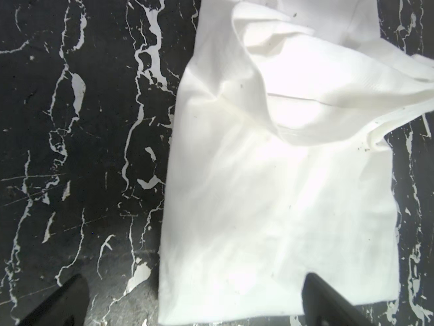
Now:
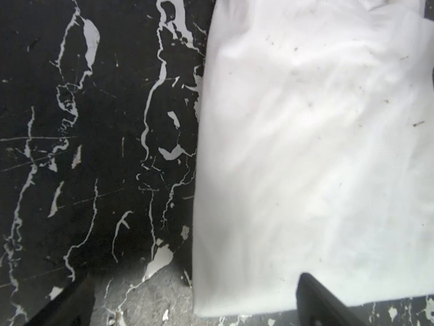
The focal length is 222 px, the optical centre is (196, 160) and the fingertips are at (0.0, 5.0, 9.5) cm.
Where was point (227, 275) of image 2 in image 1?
[188, 290]
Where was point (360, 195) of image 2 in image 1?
[310, 216]
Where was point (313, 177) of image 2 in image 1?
[268, 201]
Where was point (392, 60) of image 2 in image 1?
[342, 96]
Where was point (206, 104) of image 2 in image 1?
[174, 143]
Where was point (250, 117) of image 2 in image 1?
[212, 153]
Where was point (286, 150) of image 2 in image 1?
[244, 179]
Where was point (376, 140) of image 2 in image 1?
[325, 166]
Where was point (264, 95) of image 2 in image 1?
[225, 133]
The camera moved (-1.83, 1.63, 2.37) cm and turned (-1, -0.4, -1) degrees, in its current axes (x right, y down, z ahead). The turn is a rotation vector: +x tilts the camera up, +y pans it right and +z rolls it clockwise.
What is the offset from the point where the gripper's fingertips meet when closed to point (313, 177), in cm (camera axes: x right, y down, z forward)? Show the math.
Same point in image 1: (268, 201)
Lens distortion: small
With the camera's turn undone = (268, 201) rotated by (1, 0.4, 1) degrees = (269, 198)
Parallax in x = 269 - 313 = -44 px
Pixels from centre = 269 - 196 = 73 px
Depth = (focal length * move right - pixels from centre * move ahead) / parallax = (222 * (-1.83) - 73 * 2.37) / (-44) = (-406.26 - 173.01) / (-44) = -579.27 / (-44) = 13.2 cm
Right of the camera = (x - centre x) * depth / focal length = (313 - 196) * 13.2 / 222 = 7.0 cm
Down from the camera = (y - centre y) * depth / focal length = (177 - 160) * 13.2 / 222 = 1.0 cm
From the fingertips = (right, down, depth) - fingertips = (7.0, 1.0, 13.2) - (0.0, 5.0, 9.5) = (7.0, -4.0, 3.7) cm
Between the fingers? no
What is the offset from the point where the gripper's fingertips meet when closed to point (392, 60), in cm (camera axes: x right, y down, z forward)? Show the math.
Same point in image 1: (342, 96)
Lens distortion: small
With the camera's turn undone = (342, 96) rotated by (1, 0.4, 1) degrees = (346, 94)
Parallax in x = 346 - 392 = -46 px
Pixels from centre = 346 - 196 = 150 px
Depth = (focal length * move right - pixels from centre * move ahead) / parallax = (222 * (-1.83) - 150 * 2.37) / (-46) = (-406.26 - 355.5) / (-46) = -761.76 / (-46) = 16.6 cm
Right of the camera ≈ 14.8 cm
Down from the camera ≈ -7.0 cm
From the fingertips = (right, down, depth) - fingertips = (14.8, -7.0, 16.6) - (0.0, 5.0, 9.5) = (14.8, -12.0, 7.1) cm
Between the fingers? no
